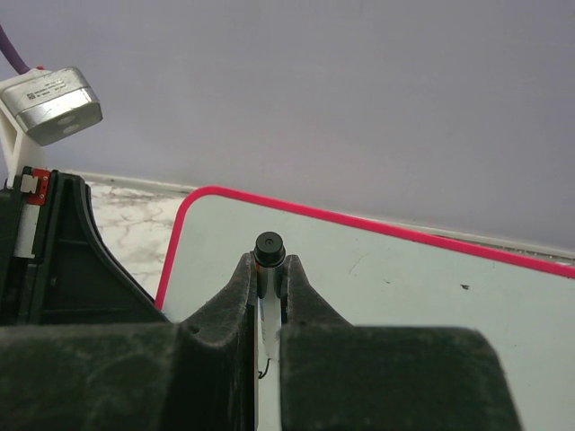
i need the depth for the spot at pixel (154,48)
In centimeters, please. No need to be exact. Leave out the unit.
55
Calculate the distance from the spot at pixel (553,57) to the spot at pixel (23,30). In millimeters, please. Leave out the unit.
801
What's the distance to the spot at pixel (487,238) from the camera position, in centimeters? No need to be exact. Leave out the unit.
59
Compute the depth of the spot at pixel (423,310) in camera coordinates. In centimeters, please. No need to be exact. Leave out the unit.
20
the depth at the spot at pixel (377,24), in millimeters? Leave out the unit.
461
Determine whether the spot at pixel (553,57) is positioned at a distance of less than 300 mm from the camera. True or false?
false
